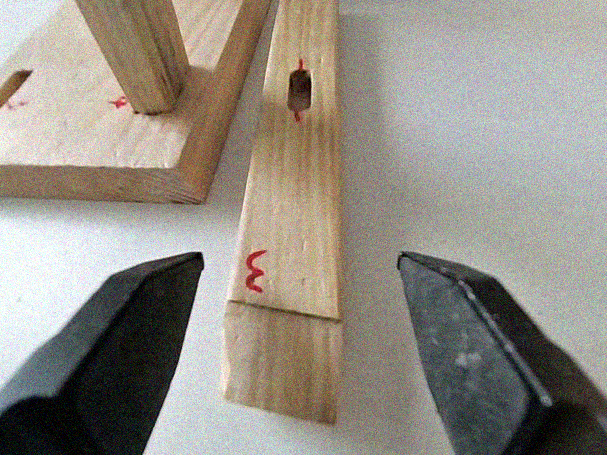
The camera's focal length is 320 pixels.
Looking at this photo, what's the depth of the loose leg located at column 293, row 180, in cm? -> Estimated at 12.4cm.
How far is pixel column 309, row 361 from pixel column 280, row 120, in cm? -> Close to 10.1cm.
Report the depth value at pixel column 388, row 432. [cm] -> That's 9.4cm.
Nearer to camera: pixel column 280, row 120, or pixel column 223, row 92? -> Pixel column 280, row 120 is closer to the camera.
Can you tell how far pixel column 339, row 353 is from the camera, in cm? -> Approximately 9.0cm.
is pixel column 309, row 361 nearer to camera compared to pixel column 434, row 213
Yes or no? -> Yes.
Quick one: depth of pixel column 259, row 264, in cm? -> That's 10.5cm.
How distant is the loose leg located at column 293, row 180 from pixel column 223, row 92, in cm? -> Around 7.8cm, point to point.
